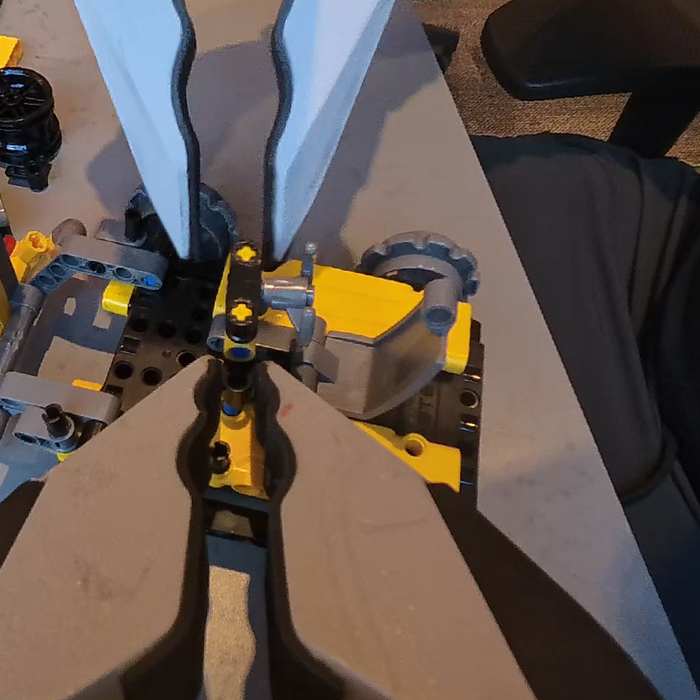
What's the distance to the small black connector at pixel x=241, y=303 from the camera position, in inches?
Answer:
5.3 inches
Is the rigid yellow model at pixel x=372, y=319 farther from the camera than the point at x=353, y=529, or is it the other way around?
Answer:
The rigid yellow model at pixel x=372, y=319
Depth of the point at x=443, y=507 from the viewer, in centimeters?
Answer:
9.2 centimeters
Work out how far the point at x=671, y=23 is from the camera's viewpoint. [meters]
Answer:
0.447 meters
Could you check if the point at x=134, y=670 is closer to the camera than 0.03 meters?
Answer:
No
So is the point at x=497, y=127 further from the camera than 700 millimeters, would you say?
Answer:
Yes
